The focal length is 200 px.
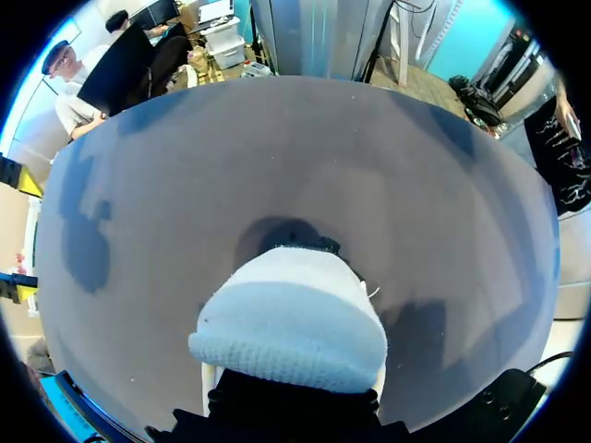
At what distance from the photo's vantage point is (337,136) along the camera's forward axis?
0.552 ft

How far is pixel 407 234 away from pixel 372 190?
0.161 feet

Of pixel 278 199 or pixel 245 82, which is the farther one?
pixel 245 82

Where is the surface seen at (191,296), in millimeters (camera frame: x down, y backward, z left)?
(60, -142, 87)

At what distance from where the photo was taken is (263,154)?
0.166 m

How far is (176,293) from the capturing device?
0.143 m

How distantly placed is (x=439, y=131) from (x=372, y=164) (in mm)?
123

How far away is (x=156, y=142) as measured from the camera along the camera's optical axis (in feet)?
0.587

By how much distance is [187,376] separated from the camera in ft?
0.409

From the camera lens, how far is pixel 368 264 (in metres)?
0.143

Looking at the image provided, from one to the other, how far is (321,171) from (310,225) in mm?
48

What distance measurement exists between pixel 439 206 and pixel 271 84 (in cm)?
22.9

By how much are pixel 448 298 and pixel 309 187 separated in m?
0.168

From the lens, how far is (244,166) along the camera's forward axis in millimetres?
165

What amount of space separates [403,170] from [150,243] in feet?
0.833

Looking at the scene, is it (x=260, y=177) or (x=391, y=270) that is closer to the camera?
(x=391, y=270)

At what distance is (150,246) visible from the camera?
152 mm

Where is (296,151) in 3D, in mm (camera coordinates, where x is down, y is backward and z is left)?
(-66, -166, -2)

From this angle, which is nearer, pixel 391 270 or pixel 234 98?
pixel 391 270

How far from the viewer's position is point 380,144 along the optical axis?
0.165 metres

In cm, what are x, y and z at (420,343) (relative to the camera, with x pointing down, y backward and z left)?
(10.7, -12.5, -11.4)
